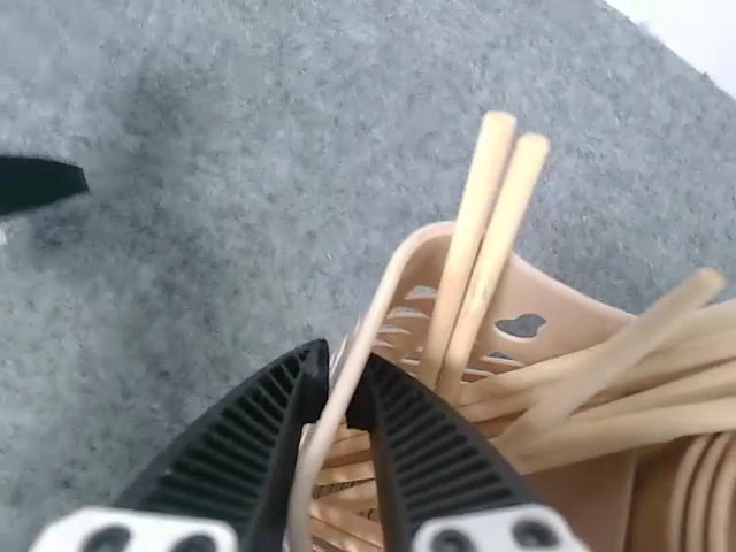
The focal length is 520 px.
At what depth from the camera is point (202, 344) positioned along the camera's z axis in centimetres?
25.8

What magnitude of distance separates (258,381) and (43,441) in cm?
18.9

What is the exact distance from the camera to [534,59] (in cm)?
31.6

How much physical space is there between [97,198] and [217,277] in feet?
0.25

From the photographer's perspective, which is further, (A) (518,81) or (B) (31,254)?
(A) (518,81)

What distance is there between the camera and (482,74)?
310 mm

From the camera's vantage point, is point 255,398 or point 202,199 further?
point 202,199

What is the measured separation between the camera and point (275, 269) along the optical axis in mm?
270

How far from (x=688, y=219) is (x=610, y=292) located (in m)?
0.07

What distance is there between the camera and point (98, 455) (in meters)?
0.24

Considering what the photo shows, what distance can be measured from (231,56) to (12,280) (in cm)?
16.5

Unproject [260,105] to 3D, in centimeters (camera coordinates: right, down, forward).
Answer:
(-6.7, -9.6, 29.1)

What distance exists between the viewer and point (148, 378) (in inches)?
9.90

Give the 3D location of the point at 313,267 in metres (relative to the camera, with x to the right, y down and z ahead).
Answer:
(-0.035, -0.005, 0.272)

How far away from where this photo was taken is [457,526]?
0.07 meters

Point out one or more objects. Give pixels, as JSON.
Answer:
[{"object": "basket", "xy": [508, 301]}, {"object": "paper cups", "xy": [690, 493]}]

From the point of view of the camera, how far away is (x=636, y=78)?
0.32 metres

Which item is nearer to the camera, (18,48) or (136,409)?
(136,409)
